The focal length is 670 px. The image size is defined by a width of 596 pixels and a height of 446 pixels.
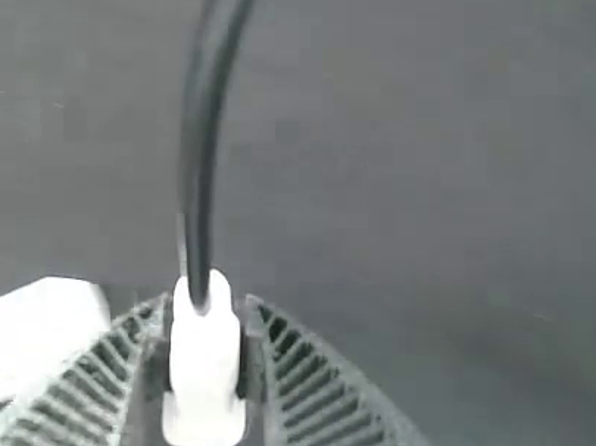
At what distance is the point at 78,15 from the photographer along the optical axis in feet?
0.876

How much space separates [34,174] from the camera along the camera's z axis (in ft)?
0.828

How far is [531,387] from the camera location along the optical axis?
9.48 inches

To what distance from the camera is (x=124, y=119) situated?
0.846ft

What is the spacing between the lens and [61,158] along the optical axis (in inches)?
10.00

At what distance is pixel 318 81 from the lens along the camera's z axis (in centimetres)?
26.3

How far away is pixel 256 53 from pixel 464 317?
12.8cm

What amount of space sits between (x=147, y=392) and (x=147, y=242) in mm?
141

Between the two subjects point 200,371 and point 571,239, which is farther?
point 571,239

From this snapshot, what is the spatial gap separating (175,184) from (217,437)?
0.460ft

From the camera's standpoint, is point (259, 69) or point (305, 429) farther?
point (259, 69)

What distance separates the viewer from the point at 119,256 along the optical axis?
0.808 ft

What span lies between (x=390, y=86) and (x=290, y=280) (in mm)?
85

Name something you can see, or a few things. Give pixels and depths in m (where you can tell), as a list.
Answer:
- plug [203, 393]: 0.121 m
- cord [222, 62]

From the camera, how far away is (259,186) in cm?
25.4

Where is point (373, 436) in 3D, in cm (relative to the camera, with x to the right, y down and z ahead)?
(1.0, 2.9, 9.3)

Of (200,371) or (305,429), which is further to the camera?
(200,371)

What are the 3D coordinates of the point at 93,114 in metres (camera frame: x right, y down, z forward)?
(-0.081, -0.043, 0.258)
